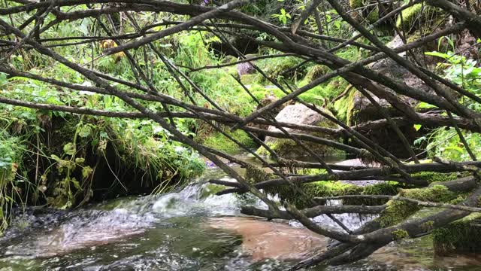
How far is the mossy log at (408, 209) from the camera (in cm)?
152.3
